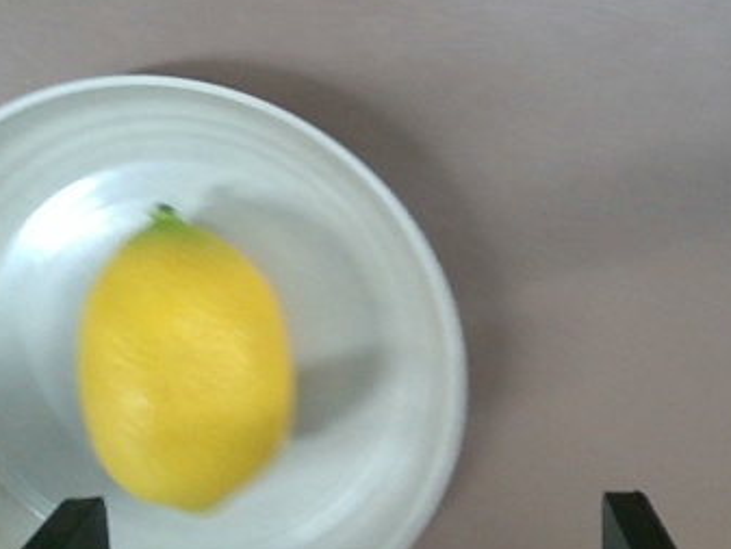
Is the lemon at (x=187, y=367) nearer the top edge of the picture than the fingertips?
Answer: yep
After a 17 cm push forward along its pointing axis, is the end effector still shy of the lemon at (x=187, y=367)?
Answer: nope
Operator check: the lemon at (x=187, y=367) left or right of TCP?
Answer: left
